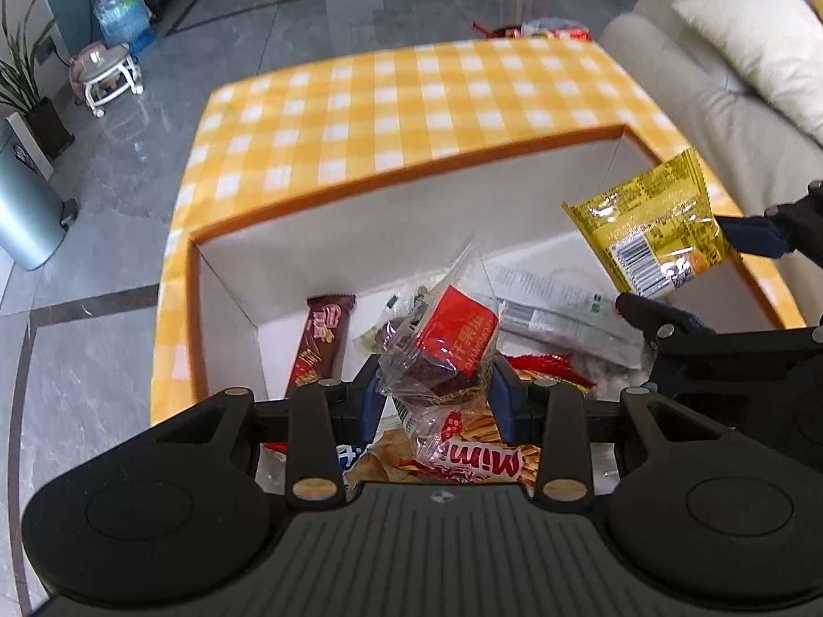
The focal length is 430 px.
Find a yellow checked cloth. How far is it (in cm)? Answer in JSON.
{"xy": [417, 101], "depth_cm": 45.8}
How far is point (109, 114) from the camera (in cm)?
120.3
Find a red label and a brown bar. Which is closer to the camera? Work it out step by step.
Red label: pixel (440, 340), depth ≈ 12.7 cm
Brown bar: pixel (323, 335), depth ≈ 27.5 cm
Comparison: 12.7 < 27.5
Closer to the camera: red label
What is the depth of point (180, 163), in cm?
101.0
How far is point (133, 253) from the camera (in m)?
0.834
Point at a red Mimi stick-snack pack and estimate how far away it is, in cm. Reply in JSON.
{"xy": [480, 460], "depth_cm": 19.2}
